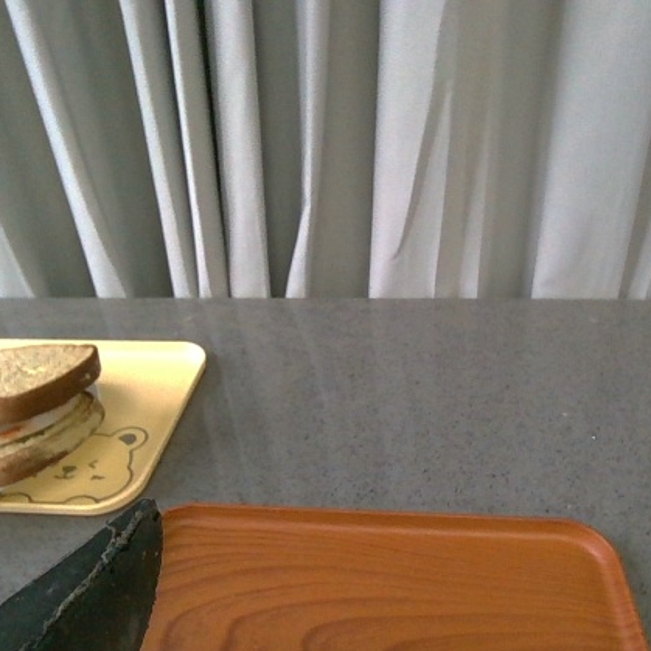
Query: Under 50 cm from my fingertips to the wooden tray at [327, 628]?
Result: Yes.
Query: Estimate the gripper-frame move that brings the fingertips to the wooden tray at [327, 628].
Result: 3.1 cm to the left / 22.7 cm down / 15.6 cm forward.
